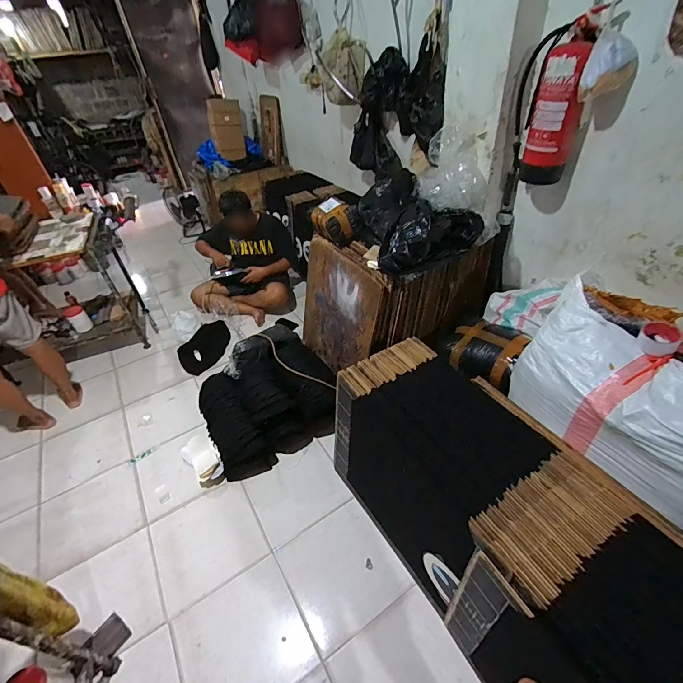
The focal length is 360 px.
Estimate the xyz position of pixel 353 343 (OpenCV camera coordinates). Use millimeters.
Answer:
(60, 9, 1706)

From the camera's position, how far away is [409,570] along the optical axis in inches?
52.87

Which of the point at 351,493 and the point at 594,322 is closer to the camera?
the point at 594,322

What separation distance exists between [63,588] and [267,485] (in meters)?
0.812

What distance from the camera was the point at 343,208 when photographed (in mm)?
1686

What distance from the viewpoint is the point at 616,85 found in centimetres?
117.4

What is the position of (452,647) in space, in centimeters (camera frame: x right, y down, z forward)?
(36.2, 99.4, 113.8)

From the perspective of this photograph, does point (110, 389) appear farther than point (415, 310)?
Yes

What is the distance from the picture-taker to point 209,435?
6.073 ft

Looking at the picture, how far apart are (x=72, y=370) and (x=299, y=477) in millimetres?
1752

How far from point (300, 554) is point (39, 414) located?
1626 millimetres

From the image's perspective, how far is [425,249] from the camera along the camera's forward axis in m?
1.450

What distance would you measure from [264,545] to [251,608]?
0.708 ft

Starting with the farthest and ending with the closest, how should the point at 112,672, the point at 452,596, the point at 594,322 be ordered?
the point at 112,672, the point at 452,596, the point at 594,322

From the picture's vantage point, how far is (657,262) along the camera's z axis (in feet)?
4.185

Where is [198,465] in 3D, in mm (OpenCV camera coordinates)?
(-685, 601, 1758)

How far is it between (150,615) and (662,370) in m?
1.786

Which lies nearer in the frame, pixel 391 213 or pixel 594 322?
pixel 594 322

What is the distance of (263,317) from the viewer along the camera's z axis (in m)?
2.688

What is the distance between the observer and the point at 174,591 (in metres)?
1.361

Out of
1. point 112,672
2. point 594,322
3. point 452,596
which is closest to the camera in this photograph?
point 594,322

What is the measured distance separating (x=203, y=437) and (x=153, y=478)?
0.895 feet

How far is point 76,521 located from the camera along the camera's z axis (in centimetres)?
159.6
